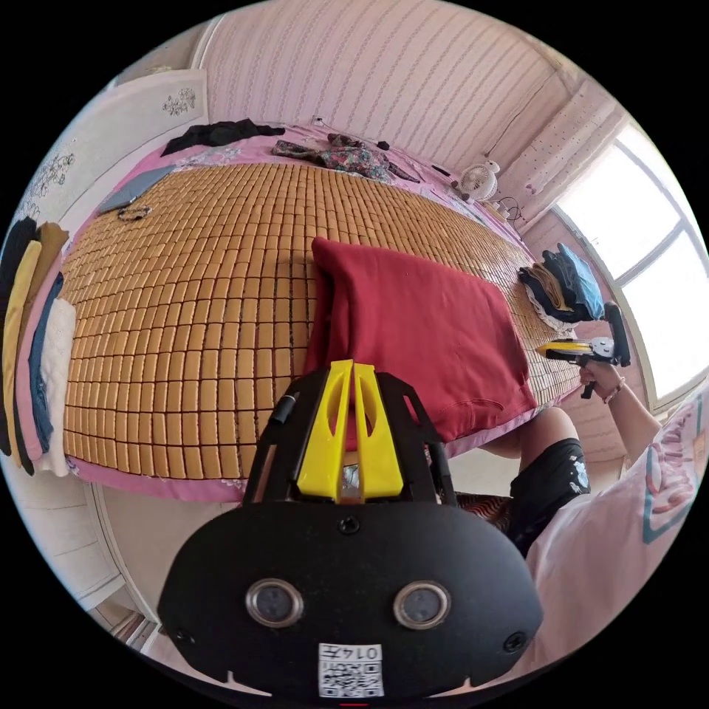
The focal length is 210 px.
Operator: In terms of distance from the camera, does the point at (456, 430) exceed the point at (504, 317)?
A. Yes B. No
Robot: B
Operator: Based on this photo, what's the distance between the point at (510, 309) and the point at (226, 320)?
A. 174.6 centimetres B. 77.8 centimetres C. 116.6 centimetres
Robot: B
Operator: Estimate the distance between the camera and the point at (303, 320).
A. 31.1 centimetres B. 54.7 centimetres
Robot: A
